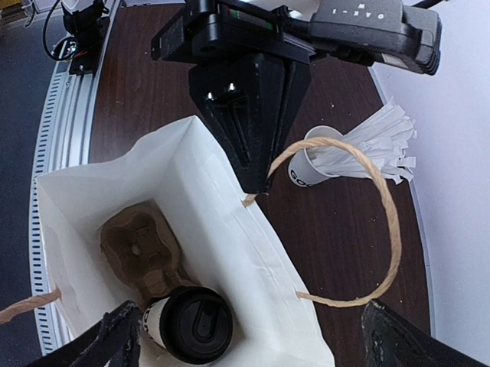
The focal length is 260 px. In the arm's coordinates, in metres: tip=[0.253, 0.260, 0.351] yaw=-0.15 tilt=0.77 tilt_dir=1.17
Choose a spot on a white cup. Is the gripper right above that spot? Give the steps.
White cup: pixel (305, 175)
Spot straight below the gripper: (205, 280)
Error right in the image: about 0.159 m
Error up in the image: about 0.171 m
Image right, in the arm's axes = (cos(yaw), sin(yaw)) = (cos(-0.15), sin(-0.15)) = (0.989, -0.149)
Image up, in the arm's axes = (-sin(yaw), cos(yaw)) = (0.149, 0.989)
Move = error right * image right + error up * image up = 0.159 * (0.989, -0.149) + 0.171 * (0.149, 0.989) = (0.183, 0.145) m
Goal = tip + move = (0.253, 0.260) + (0.183, 0.145) = (0.436, 0.405) m
Length of the move = sqrt(0.183^2 + 0.145^2) = 0.233 m
Lined up (within 0.02 m)? 0.233 >= 0.02, so no
